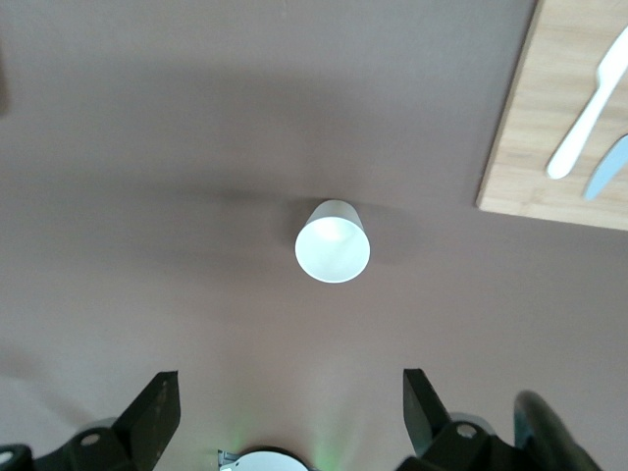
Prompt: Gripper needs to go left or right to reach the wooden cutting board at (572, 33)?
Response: right

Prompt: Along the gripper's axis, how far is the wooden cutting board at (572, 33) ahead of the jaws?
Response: around 21.4 cm

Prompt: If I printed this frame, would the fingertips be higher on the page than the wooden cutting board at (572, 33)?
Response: no

